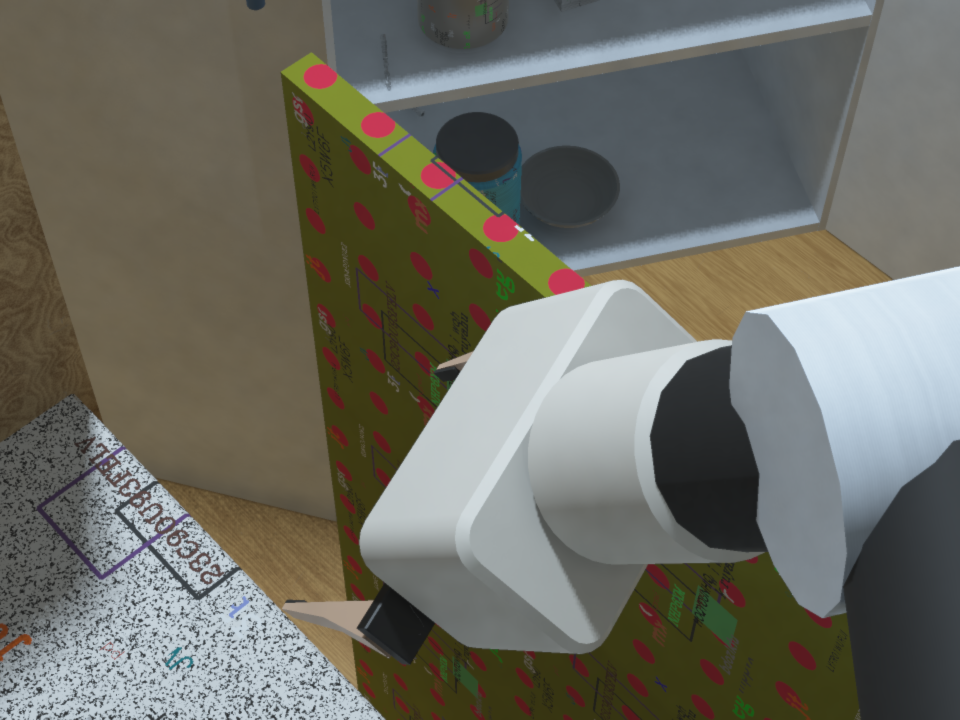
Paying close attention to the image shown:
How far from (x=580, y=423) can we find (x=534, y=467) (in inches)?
0.89

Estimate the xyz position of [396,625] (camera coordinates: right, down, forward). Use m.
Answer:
(-0.024, 0.076, 0.515)

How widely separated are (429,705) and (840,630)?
24.60 inches

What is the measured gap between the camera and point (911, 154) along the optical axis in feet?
5.352

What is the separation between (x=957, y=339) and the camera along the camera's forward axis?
354 mm

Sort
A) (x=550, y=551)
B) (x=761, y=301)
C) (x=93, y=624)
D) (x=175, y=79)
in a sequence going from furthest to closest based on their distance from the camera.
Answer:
(x=761, y=301) > (x=175, y=79) > (x=93, y=624) > (x=550, y=551)

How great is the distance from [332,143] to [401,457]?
0.835ft

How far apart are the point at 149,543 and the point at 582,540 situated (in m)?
0.433

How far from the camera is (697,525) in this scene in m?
0.424

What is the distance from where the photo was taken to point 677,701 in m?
0.974

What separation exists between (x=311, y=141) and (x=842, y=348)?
1.940 ft

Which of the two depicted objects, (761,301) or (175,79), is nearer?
(175,79)

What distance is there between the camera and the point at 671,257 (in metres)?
1.775

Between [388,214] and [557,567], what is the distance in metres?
0.442

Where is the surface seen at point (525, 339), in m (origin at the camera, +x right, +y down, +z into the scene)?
(0.013, -0.006, 0.510)

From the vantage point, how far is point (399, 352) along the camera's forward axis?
3.239 feet

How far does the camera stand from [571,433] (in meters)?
0.453

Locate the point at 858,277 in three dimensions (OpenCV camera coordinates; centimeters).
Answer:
(37.2, -8.1, 176.6)

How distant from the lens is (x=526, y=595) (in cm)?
46.8

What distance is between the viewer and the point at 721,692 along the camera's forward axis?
3.021ft

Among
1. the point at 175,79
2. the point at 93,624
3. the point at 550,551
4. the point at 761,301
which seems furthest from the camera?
the point at 761,301

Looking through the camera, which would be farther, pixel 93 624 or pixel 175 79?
pixel 175 79
